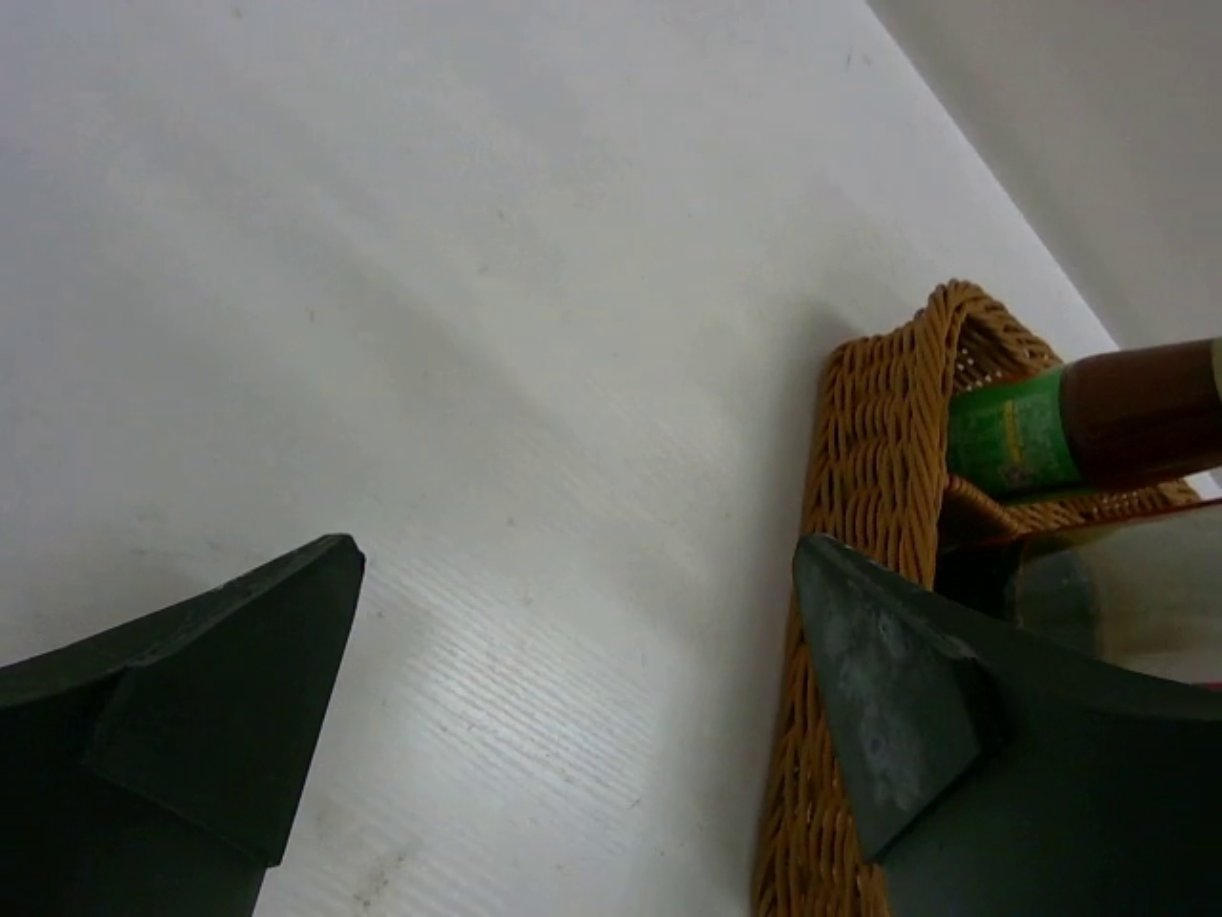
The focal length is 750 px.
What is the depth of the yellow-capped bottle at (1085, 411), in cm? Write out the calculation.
Actual size ≈ 4.8 cm
Edge pixels: (1078, 361), (1096, 489)
Apparent size = sqrt((1096 - 1078)^2 + (489 - 361)^2) = 129 px
Distance from the camera = focal length * actual size / apparent size = 750 * 4.8 / 129 = 27.9 cm
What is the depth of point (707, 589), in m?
0.278
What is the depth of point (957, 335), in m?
0.302
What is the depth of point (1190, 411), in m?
0.246
